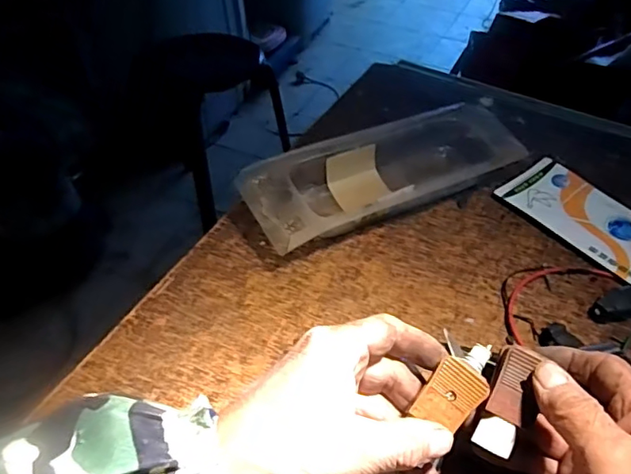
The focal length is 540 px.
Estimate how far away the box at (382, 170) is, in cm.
47.6
